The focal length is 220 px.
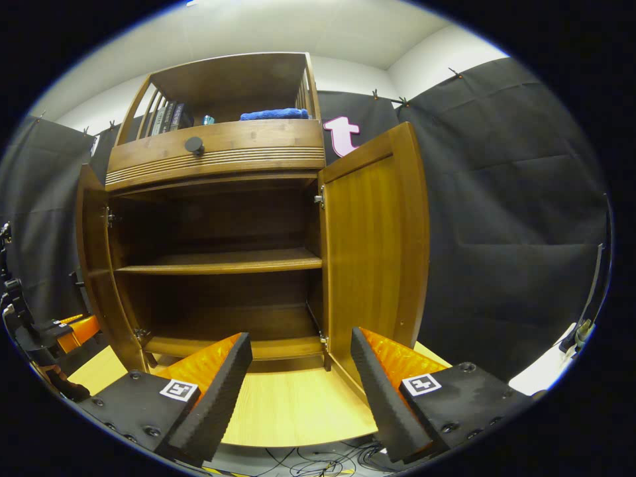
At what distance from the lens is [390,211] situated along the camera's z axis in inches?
9.85

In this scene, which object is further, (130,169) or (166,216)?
(166,216)

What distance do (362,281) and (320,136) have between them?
38.0cm

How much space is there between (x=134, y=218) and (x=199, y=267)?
324mm

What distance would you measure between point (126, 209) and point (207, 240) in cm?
39.0

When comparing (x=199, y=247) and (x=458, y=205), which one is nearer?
(x=199, y=247)

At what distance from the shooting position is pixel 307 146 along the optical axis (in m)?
0.447

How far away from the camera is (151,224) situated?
0.586 m

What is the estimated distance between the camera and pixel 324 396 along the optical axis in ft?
1.347

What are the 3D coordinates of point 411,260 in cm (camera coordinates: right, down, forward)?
(10.4, 2.6, 21.9)

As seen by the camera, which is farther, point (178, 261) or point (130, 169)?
point (178, 261)

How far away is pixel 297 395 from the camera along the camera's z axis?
41.6 cm

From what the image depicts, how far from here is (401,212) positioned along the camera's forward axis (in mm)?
231

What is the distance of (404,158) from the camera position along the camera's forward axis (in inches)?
8.23

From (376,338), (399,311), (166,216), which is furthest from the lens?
(166,216)

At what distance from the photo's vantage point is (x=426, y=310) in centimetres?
103.0

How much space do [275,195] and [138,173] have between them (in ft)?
1.779

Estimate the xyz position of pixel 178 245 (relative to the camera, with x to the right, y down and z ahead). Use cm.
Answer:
(-58.5, 3.1, 75.3)

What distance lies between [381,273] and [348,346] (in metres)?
0.231

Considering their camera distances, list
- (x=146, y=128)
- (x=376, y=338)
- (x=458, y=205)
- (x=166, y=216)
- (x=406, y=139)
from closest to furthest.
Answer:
(x=376, y=338)
(x=406, y=139)
(x=146, y=128)
(x=166, y=216)
(x=458, y=205)

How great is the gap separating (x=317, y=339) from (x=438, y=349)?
830 mm

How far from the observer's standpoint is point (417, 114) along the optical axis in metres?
0.988

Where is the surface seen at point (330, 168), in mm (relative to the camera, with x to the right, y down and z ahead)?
(28, -157, 400)
